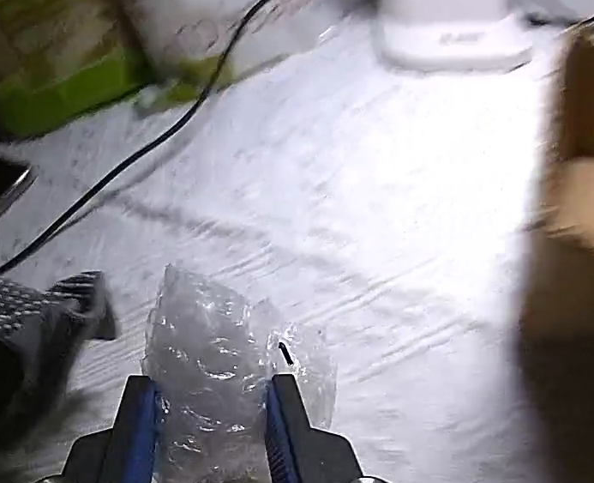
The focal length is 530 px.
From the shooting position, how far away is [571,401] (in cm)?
16.6

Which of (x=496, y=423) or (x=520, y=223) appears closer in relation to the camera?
(x=496, y=423)

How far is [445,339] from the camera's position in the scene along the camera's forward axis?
19.5 centimetres

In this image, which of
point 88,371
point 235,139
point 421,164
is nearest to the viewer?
point 88,371

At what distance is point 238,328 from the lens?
4.33 inches

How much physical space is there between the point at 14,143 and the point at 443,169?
0.321 metres

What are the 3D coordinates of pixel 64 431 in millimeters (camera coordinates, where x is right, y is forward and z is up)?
(-95, 196, -80)

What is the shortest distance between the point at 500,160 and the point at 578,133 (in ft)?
0.144

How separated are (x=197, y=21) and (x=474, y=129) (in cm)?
18.2

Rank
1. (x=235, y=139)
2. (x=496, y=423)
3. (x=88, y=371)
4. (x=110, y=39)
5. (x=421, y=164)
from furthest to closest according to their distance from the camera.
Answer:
1. (x=110, y=39)
2. (x=235, y=139)
3. (x=421, y=164)
4. (x=88, y=371)
5. (x=496, y=423)

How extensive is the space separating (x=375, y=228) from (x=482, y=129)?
0.300 ft

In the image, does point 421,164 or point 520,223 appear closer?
point 520,223

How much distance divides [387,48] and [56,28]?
0.226 m

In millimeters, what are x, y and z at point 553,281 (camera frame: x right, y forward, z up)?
(79, 148, -12)

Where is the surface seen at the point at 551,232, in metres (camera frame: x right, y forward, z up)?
(0.070, 0.133, 0.003)

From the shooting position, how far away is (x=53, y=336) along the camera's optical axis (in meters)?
0.141

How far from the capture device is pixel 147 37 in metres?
0.329

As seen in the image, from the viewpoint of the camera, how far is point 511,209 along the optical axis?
0.757ft

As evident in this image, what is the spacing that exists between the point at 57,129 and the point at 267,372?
1.094 ft

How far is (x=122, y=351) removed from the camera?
0.220 metres

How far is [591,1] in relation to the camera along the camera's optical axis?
0.336 m

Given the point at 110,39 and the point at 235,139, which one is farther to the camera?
the point at 110,39

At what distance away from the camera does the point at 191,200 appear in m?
0.279
